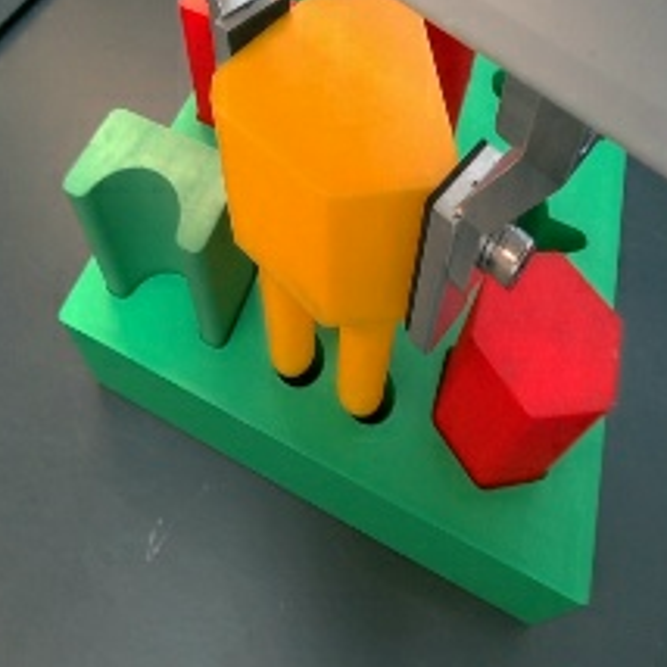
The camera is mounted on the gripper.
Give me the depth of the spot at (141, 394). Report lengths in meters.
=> 0.231 meters
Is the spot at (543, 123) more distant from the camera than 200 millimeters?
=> No
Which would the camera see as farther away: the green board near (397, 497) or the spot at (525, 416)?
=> The green board near (397, 497)
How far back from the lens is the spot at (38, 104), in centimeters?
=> 32.4 centimeters
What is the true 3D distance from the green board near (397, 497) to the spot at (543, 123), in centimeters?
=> 12.4 centimeters
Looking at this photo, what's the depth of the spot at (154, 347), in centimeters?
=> 20.6 centimeters
